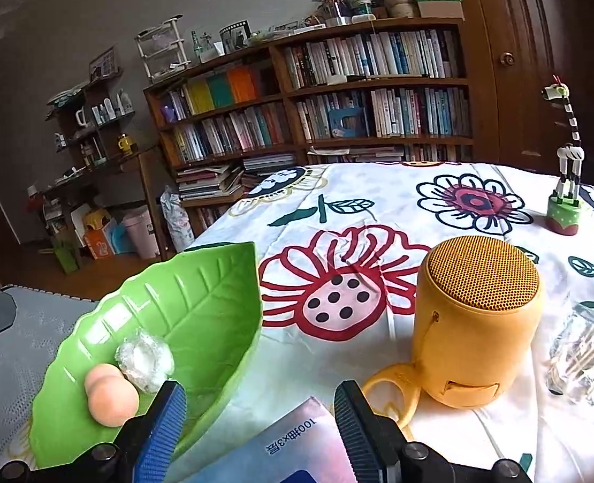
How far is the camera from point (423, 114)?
126.9 centimetres

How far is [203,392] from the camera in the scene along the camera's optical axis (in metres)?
0.200

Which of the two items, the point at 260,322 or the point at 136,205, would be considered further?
the point at 136,205

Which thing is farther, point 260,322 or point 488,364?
point 260,322

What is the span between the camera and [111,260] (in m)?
2.242

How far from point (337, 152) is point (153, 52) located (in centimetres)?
114.1

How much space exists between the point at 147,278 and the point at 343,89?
49.75 inches

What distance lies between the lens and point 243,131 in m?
1.624

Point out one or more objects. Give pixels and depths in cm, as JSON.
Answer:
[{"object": "yellow speaker", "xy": [477, 320], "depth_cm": 12.4}, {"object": "flowered desk", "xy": [367, 207], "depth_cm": 39.4}, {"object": "bookshelf", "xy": [367, 95], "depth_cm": 131.5}]

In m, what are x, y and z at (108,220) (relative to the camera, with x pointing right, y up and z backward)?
(-1.508, 0.226, -2.374)

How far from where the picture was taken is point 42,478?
47 millimetres

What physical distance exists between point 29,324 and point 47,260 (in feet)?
7.548

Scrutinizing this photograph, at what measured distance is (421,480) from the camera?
58mm

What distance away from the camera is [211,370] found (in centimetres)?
21.8

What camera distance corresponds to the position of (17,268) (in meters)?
2.760

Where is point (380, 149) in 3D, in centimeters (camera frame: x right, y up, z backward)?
(37.1, 41.3, -139.5)

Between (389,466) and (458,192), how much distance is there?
1.298 feet
